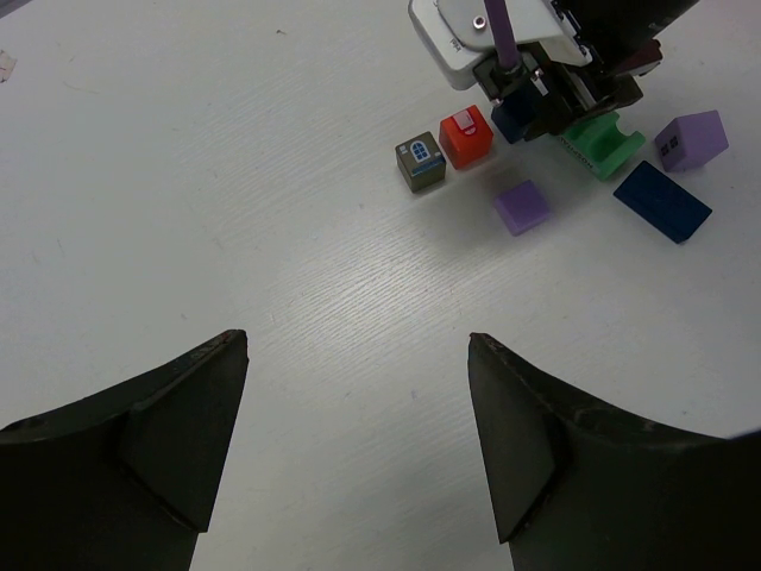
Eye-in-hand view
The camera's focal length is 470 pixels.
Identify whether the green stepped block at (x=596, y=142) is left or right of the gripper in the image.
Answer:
right
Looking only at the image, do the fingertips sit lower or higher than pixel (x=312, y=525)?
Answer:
higher
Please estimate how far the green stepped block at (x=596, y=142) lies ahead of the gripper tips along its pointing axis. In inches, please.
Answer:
8.5 inches
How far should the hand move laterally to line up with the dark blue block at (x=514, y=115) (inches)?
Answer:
4.3 inches right
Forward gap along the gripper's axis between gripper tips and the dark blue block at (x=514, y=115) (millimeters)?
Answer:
235 millimeters
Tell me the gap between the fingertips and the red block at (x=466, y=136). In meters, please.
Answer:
0.244 meters
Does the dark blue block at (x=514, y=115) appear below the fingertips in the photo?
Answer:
no
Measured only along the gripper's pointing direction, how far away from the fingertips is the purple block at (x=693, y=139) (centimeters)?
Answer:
20.6 centimeters
